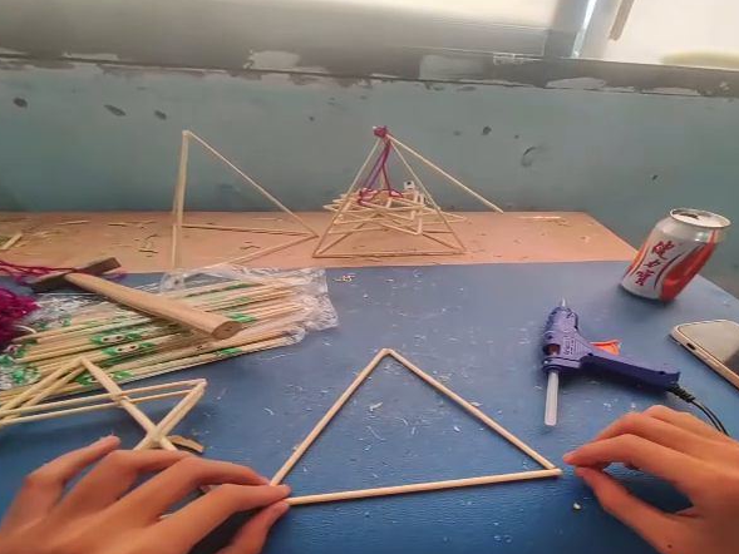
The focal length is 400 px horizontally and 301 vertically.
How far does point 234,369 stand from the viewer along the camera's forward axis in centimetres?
32.8

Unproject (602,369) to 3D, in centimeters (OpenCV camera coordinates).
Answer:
(18.3, 9.5, 27.8)

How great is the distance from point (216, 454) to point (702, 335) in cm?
42.1

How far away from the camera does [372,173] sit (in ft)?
1.666

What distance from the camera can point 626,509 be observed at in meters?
0.159

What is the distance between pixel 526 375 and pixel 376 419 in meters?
0.130

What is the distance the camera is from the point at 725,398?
25.8cm

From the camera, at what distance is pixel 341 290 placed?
439 millimetres

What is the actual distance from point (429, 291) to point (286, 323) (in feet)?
0.505

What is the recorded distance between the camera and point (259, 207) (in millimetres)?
712

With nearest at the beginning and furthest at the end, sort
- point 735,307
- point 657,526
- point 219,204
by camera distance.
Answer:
point 657,526, point 735,307, point 219,204

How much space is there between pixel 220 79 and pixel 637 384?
0.651m

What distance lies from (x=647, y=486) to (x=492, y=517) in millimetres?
89

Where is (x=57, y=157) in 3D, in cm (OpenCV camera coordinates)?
(-39.4, -19.3, 65.0)

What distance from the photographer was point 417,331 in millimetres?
362

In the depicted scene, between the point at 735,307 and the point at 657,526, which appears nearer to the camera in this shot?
the point at 657,526

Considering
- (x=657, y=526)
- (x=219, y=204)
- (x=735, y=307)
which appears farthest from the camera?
(x=219, y=204)

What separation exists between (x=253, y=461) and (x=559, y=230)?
0.562m

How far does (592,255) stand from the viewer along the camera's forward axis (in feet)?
1.700

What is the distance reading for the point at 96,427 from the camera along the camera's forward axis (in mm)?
282

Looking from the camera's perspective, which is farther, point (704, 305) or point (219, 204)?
point (219, 204)

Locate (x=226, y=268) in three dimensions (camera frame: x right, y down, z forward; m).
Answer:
(-0.131, -0.007, 0.413)
